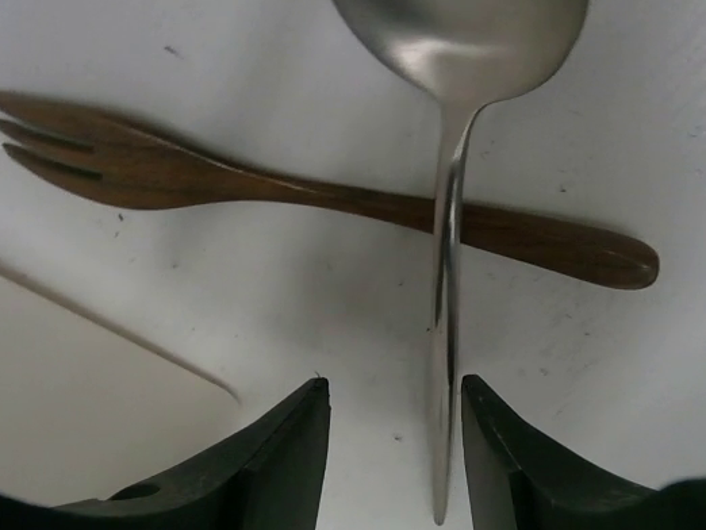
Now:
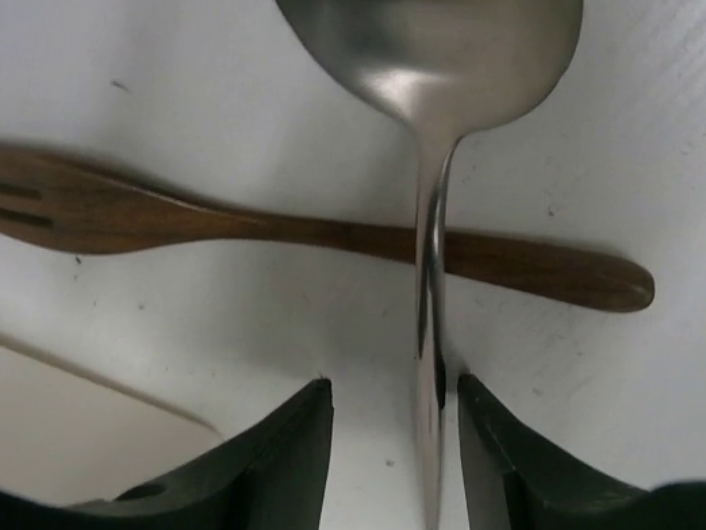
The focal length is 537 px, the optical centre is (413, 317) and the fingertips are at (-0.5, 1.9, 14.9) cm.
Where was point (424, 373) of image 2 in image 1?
[438, 343]
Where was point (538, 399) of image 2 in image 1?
[545, 379]
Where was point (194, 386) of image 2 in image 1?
[216, 348]
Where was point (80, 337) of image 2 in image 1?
[117, 293]
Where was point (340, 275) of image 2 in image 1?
[361, 241]
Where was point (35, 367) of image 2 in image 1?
[74, 319]
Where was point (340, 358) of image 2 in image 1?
[356, 328]
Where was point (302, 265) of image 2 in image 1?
[326, 231]
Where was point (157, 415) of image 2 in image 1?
[180, 376]
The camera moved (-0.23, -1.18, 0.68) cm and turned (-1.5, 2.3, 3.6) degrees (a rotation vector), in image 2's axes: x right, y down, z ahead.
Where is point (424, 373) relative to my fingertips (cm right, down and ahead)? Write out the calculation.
Same point in image 1: (438, 343)
Lens distortion: small
Corrected for the turn = (438, 343) rotated by (1.5, -2.3, -3.6) degrees = (418, 328)
Shift in y = 328 − 373 = -45 px
Pixels from centre = 328 − 317 = 11 px
Depth = (focal length × move down − pixels from centre × move ahead) ÷ shift = (537 × (-1.18) − 11 × 0.68) ÷ (-45) = (-633.66 − 7.48) ÷ (-45) = -641.14 ÷ (-45) = 14.2 cm
Right of the camera = (x − centre x) × depth ÷ focal length = (424 − 413) × 14.2 ÷ 537 = 0.3 cm
Down from the camera = (y − centre y) × depth ÷ focal length = (373 − 317) × 14.2 ÷ 537 = 1.5 cm
From the fingertips = (right, down, depth) − fingertips = (0.3, 1.5, 14.2) − (-0.5, 1.9, 14.9) = (0.8, -0.4, -0.7) cm
Would closing now pinch that exact spot? yes
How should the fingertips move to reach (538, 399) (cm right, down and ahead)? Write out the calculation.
Same point in image 1: (545, 379)
Lens distortion: small
Corrected for the turn = (545, 379) rotated by (1.5, -2.3, -3.6) degrees = (525, 357)
Shift in y = 357 − 399 = -42 px
Pixels from centre = 357 − 317 = 40 px
Depth = (focal length × move down − pixels from centre × move ahead) ÷ shift = (537 × (-1.18) − 40 × 0.68) ÷ (-42) = (-633.66 − 27.2) ÷ (-42) = -660.86 ÷ (-42) = 15.7 cm
Right of the camera = (x − centre x) × depth ÷ focal length = (538 − 413) × 15.7 ÷ 537 = 3.7 cm
Down from the camera = (y − centre y) × depth ÷ focal length = (399 − 317) × 15.7 ÷ 537 = 2.4 cm
From the fingertips = (right, down, depth) − fingertips = (3.7, 2.4, 15.7) − (-0.5, 1.9, 14.9) = (4.2, 0.5, 0.8) cm
Would closing now pinch that exact spot? maybe
